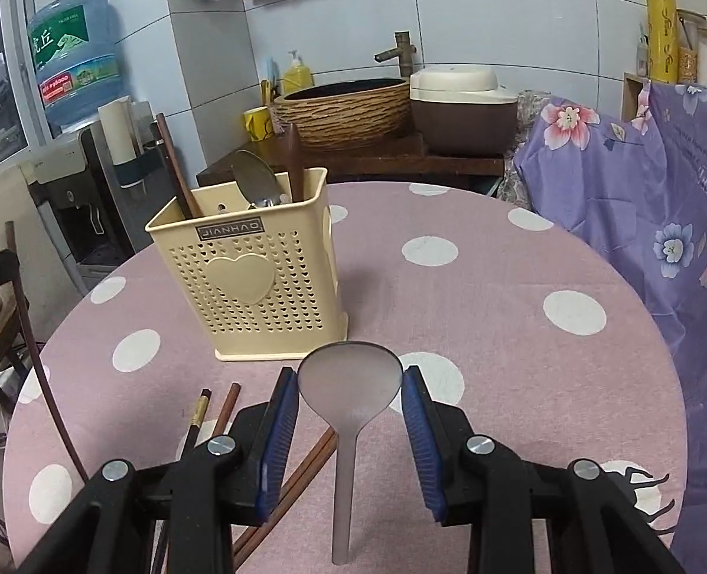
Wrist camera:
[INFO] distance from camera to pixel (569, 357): 11.2 inches
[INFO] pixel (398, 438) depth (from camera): 10.1 inches
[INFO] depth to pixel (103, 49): 26.1 inches
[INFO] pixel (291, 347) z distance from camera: 12.9 inches
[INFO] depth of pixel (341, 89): 39.8 inches
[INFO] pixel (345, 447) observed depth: 4.6 inches
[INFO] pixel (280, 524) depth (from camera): 8.2 inches
